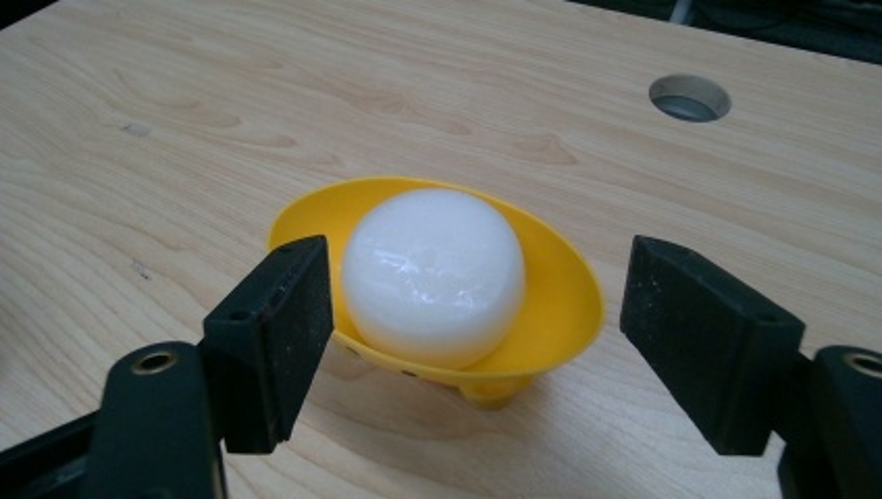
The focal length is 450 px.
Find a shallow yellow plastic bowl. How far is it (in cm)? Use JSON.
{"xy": [558, 321], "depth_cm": 16.5}
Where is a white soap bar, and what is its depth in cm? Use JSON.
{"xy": [433, 258], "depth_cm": 15.2}
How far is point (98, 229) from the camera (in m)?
0.257
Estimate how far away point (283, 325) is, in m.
0.076
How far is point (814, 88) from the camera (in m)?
0.292
